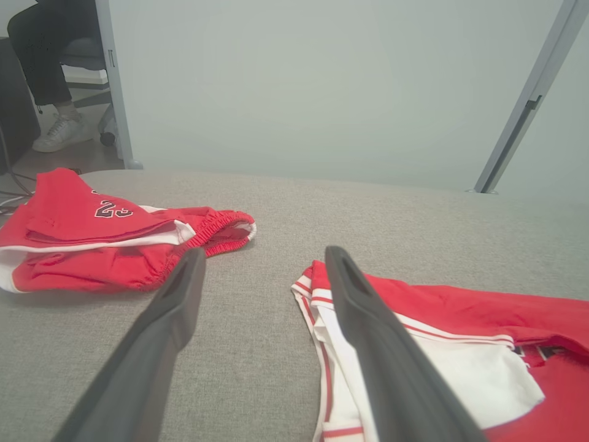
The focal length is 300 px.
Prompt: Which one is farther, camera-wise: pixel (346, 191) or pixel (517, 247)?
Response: pixel (346, 191)

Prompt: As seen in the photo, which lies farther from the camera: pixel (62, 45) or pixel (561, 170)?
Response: pixel (62, 45)

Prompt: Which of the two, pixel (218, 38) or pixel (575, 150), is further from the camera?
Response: Pixel (575, 150) is more distant.

